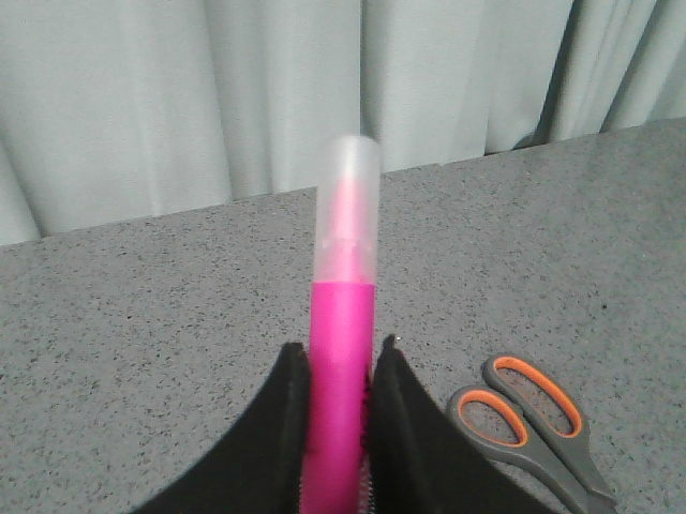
What's the depth to the spot at (138, 166), in m? Number only. 0.429
What's the distance between the spot at (138, 166) and the spot at (641, 223), in m? Number only. 0.458
Estimate, in the real 3D scene, the distance from the spot at (35, 335) to the spot at (477, 220). Use m. Number only. 0.365
Let me check the distance from the spot at (383, 267) to the spot at (594, 345). Use m. Number only. 0.164
Which one is more distant from the lens: the spot at (641, 223) or the spot at (594, 345)? spot at (641, 223)
Could you estimate how far the spot at (477, 220) is from the camera, in m? Number only. 0.491
What is the distance between the camera and the spot at (513, 367), in m? Number only. 0.354
